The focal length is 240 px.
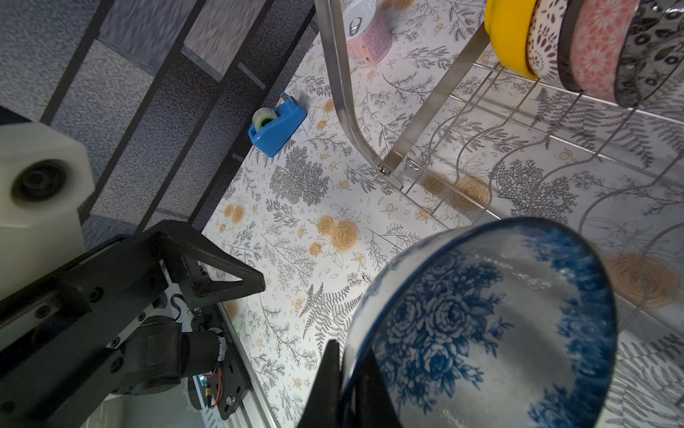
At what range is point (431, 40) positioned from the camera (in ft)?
1.210

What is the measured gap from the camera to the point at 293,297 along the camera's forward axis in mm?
375

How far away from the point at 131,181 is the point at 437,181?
58.8 cm

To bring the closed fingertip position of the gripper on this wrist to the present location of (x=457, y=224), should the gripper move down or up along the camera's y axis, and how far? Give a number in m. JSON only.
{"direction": "up", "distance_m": 0.041}

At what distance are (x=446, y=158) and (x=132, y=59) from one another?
1.772ft

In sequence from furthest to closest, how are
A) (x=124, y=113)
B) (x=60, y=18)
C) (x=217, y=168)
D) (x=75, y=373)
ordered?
(x=217, y=168) > (x=124, y=113) > (x=60, y=18) > (x=75, y=373)

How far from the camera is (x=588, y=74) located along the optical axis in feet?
0.585

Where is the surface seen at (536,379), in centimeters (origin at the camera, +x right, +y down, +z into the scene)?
(9.0, 7.2, 11.2)

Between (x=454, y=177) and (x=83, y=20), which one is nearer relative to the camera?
(x=454, y=177)

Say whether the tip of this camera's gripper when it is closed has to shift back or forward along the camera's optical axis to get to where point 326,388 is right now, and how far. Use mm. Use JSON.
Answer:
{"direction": "back", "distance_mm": 25}

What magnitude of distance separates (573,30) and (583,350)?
8.08 inches

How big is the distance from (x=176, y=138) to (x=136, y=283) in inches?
17.82

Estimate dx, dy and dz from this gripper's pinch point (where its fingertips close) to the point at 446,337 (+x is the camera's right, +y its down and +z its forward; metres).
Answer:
(0.056, 0.013, 0.039)

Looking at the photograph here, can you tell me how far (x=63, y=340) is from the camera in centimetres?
12.2

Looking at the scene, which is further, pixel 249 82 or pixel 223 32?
pixel 249 82

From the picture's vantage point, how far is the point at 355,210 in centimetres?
35.7

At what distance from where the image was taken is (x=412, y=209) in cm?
31.1

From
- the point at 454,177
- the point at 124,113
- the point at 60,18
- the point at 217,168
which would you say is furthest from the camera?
the point at 217,168

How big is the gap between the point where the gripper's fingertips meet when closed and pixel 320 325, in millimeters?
260

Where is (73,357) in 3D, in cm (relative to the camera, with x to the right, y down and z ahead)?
(-14.5, 7.0, 12.7)

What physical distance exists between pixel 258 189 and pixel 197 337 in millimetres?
267

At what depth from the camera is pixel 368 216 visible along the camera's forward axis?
0.343 m

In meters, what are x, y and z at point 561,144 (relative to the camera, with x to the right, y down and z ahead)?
(0.222, -0.068, 0.245)

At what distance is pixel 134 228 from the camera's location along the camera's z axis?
534 mm

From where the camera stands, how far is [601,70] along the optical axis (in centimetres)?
16.9

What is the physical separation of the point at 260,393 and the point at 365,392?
1.235 ft

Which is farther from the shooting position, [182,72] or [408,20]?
[182,72]
